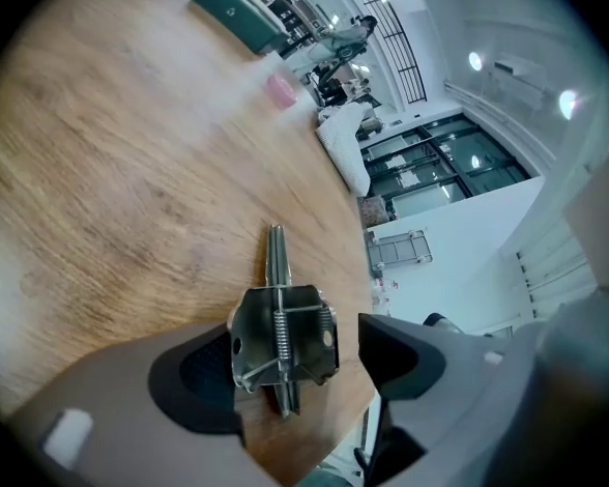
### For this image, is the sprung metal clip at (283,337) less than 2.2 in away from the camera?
No

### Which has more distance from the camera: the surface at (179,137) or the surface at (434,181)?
The surface at (434,181)

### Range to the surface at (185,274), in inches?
Approximately 3.0 in

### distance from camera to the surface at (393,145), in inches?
Approximately 146.2 in

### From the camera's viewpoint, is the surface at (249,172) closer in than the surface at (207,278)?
No

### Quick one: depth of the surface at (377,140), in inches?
Approximately 152.9 in

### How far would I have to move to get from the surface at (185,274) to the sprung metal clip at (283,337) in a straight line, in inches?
Approximately 2.9 in

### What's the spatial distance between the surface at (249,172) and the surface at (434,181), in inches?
Approximately 173.2 in

